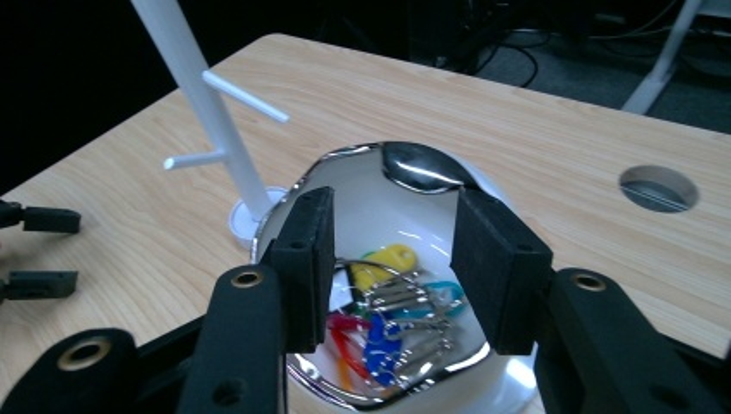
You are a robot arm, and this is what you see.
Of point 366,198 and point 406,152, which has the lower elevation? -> Point 366,198.
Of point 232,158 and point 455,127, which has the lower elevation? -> Point 455,127.
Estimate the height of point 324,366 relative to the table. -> 6.5 cm.
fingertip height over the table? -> 14.4 cm.
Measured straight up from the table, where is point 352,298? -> 4.9 cm.
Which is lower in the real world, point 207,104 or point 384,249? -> Point 384,249.
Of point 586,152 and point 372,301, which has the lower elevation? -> Point 586,152.
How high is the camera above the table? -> 23.3 cm.
